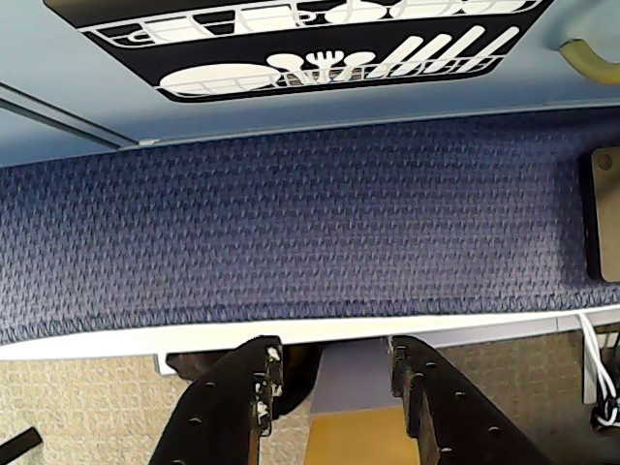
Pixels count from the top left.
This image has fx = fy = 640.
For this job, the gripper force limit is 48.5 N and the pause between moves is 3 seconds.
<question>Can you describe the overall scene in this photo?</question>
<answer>A dark blue woven mat lies across a surface, with a black panel showing white kitchenware drawings on the blue area behind it. A dark gripper's two fingers reach in from the bottom edge, and beige carpet, a yellow-orange surface and some white cables are visible below. Part of a dark, rounded-corner object rests at the right side of the mat.</answer>
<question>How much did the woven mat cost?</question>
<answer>The photo can't tell us what the mat cost.</answer>
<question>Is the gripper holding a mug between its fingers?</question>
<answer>No, it's empty.</answer>
<question>Based on this photo, what's the distance between the surface at (294, 148) and the blue carpet located at (291, 223)?</question>
<answer>0.027 m.</answer>
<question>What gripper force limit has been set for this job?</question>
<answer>48.5 N</answer>
<question>What is the distance between the camera and the surface at (148, 189)?</question>
<answer>0.228 m.</answer>
<question>i need the depth for the surface at (202, 250)</question>
<answer>0.231 m.</answer>
<question>I want to know how far the blue carpet located at (291, 223) is from the camera.</question>
<answer>0.230 m.</answer>
